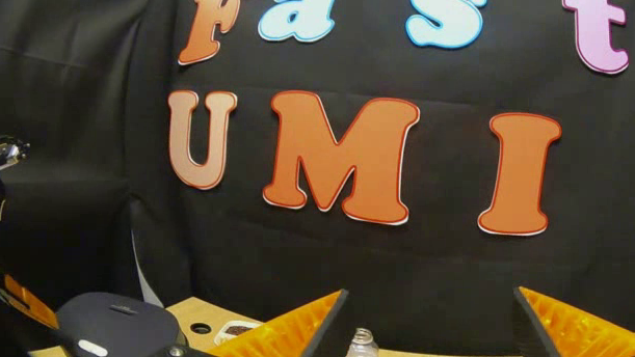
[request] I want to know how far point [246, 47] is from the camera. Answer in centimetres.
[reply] Roughly 84.8cm.
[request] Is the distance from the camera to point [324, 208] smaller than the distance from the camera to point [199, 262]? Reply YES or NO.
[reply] YES
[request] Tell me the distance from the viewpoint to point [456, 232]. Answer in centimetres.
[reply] Estimated at 68.5cm.
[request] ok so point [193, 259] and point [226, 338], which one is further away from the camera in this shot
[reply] I think point [193, 259].
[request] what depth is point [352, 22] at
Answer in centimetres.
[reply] Its depth is about 75.2cm.
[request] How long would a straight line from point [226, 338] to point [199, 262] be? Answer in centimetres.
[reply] Roughly 29.9cm.
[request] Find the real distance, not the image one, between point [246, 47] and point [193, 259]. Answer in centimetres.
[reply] About 71.4cm, straight-line.
